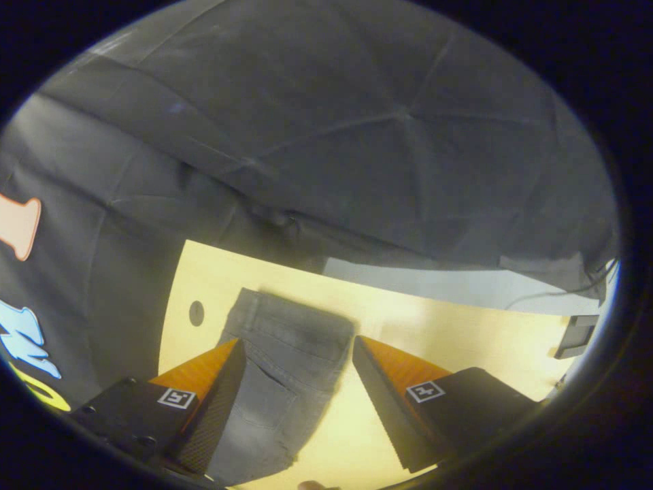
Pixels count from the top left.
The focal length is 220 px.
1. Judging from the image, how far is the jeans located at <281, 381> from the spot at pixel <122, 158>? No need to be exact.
Around 62 cm, point to point.
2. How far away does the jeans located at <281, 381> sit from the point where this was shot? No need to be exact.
It's 20 cm away.
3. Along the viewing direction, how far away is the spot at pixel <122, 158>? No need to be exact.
Roughly 31 cm.
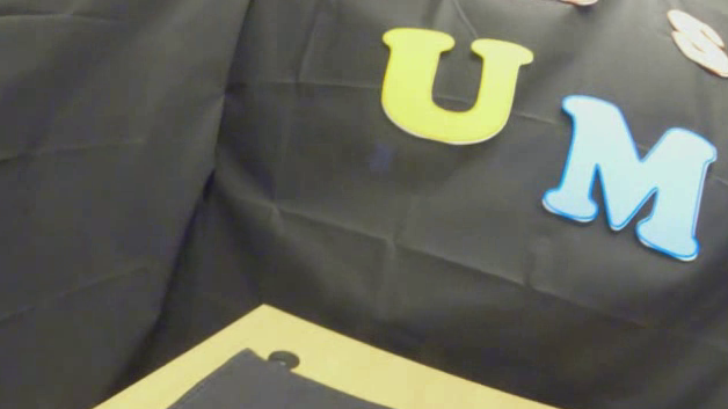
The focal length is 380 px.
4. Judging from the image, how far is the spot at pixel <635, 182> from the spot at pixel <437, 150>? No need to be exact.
Around 47 cm, point to point.
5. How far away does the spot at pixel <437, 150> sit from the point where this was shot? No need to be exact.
It's 84 cm away.
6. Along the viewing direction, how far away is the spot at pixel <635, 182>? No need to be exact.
Roughly 67 cm.
